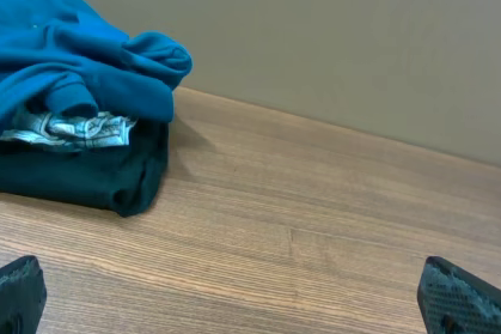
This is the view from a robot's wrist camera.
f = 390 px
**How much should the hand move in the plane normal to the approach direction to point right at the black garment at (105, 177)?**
Left: 11.0 centimetres, then down: 10.3 centimetres.

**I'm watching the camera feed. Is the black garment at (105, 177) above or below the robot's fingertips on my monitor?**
Above.

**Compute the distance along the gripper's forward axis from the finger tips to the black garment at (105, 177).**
21.1 centimetres.

